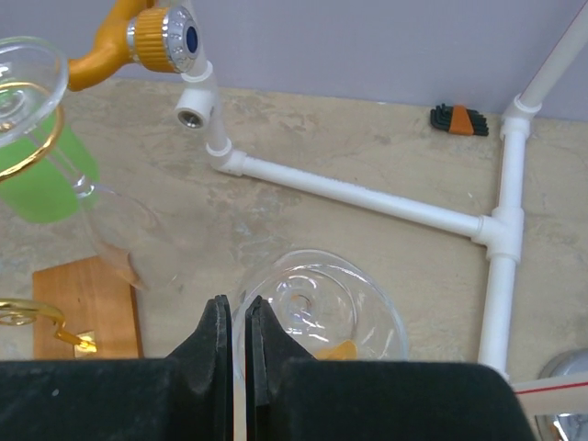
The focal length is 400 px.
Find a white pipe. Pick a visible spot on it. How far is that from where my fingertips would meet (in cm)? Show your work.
Where the fingertips would meet: pixel (240, 323), depth ≈ 14.6 cm
White pipe: pixel (457, 222), depth ≈ 46.8 cm
Ahead = object depth - fingertip depth = 46.8 - 14.6 = 32.2 cm
Right of the fingertips ≈ 25.2 cm
Down from the fingertips ≈ -3.8 cm
Straight-line distance = sqrt(ahead^2 + right^2 + down^2) = sqrt(32.2^2 + 25.2^2 + (-3.8)^2) = 41.1 cm
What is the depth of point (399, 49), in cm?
51.5
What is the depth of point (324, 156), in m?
0.558
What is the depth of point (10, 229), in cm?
54.8
